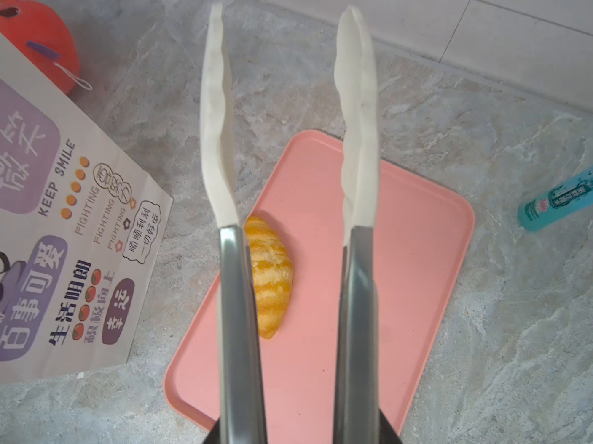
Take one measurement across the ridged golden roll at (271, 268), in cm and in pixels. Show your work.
Real size ≈ 12.0 cm
Edges: (265, 221), (279, 326)
Size in pixels = √((279 − 265)² + (326 − 221)²) = 106 px
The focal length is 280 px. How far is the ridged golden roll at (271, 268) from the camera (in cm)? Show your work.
Depth = focal length × real size ÷ size in pixels = 280 × 12.0 ÷ 106 = 31.7 cm
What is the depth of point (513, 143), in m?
0.404
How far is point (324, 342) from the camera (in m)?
0.347
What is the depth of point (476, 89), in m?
0.424
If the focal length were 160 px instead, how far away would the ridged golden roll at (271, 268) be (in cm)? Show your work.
Depth = focal length × real size ÷ size in pixels = 160 × 12.0 ÷ 106 = 18.1 cm
